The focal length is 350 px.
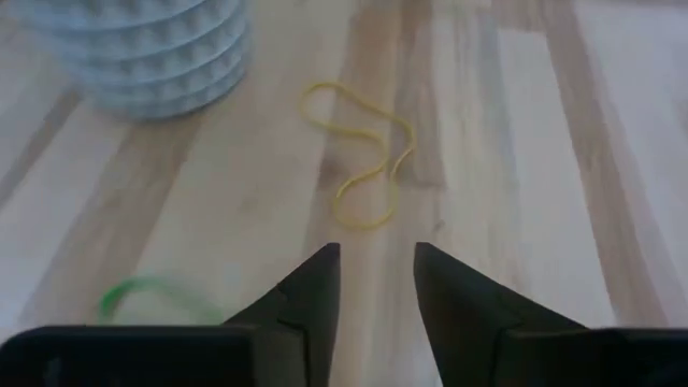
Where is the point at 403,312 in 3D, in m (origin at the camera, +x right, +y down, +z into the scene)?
(0.031, 0.062, 0.185)

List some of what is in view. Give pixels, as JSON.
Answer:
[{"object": "yellow band", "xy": [387, 152]}]

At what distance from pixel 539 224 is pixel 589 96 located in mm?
137

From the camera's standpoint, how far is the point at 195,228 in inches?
8.00

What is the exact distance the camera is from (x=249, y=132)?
24.1 cm

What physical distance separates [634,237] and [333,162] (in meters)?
0.195

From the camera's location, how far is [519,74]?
28.7cm

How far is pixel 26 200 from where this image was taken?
207mm

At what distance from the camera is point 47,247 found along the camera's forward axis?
19.3 centimetres

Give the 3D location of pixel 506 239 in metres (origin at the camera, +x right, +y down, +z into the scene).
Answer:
(0.097, 0.026, 0.210)

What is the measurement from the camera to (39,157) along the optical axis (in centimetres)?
22.2

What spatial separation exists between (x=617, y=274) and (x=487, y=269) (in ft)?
0.255

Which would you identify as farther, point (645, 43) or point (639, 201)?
point (645, 43)

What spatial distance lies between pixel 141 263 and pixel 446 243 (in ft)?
0.569

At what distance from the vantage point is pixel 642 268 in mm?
205

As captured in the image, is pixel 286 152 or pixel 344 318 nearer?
pixel 344 318

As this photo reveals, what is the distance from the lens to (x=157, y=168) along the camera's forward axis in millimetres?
223

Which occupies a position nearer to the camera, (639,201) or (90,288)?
(90,288)
